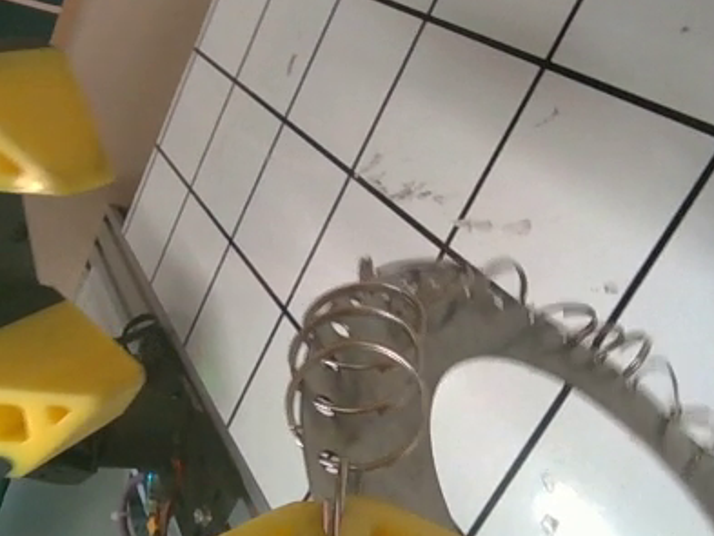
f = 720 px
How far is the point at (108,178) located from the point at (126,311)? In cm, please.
55.6cm
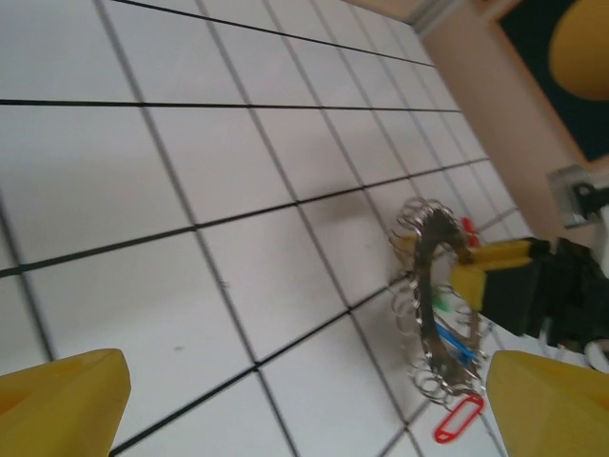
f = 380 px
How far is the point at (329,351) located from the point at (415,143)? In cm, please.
34.2cm
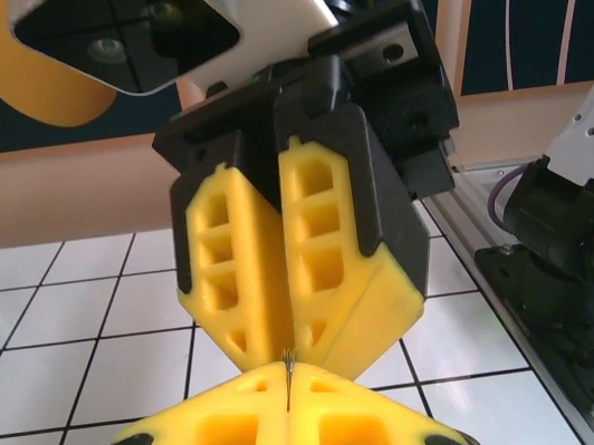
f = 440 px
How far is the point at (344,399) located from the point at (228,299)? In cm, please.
5.8cm
